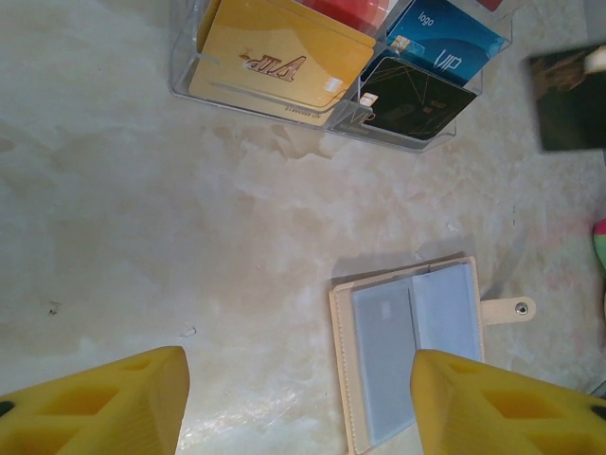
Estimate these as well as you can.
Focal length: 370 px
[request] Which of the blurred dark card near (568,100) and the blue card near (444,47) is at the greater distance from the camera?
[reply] The blue card
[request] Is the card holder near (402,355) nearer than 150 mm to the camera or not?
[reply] Nope
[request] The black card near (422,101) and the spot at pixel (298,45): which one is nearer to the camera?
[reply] The spot at pixel (298,45)
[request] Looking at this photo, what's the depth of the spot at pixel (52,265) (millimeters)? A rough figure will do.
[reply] 147 mm
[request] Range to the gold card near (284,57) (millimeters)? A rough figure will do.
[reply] 186 mm
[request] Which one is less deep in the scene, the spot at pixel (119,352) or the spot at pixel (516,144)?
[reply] The spot at pixel (119,352)
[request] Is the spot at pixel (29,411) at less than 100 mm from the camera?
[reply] Yep
